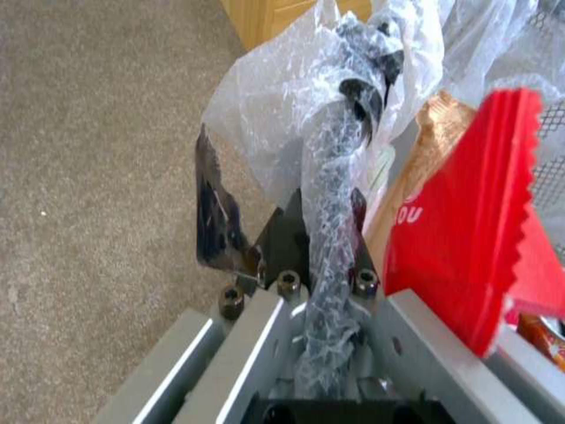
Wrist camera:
[request] The spot at (179, 26) from the spot at (146, 129), distance? Measure in centimeters.
[reply] The distance is about 18.2 centimeters.
[request] Which of these two is further from the camera: the spot at (149, 246), the spot at (179, 26)?
[reply] The spot at (179, 26), it's more distant.
[request] From where the camera stands, is the spot at (194, 35) or the spot at (128, 139) closer?
[reply] Should be the spot at (128, 139).
[request] Need the closer of the spot at (182, 178) and the spot at (241, 34) to the camera.
[reply] Should be the spot at (182, 178).
[request] From the camera, how far is the spot at (146, 129)? Measure in centimeters.
[reply] About 43.0 centimeters from the camera.
